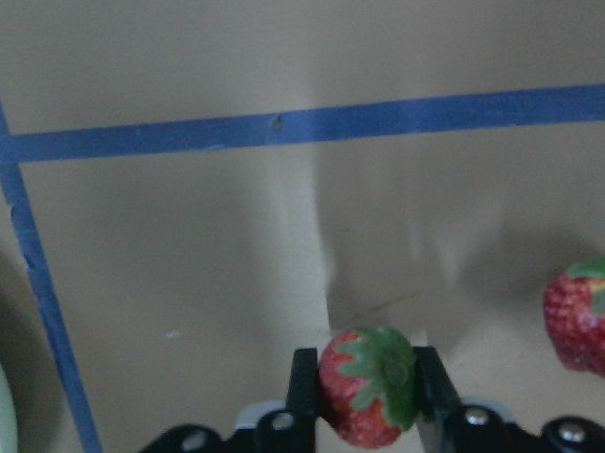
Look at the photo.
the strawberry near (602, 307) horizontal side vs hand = Right
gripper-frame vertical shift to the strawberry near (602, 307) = 36mm up
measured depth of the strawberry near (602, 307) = 122mm
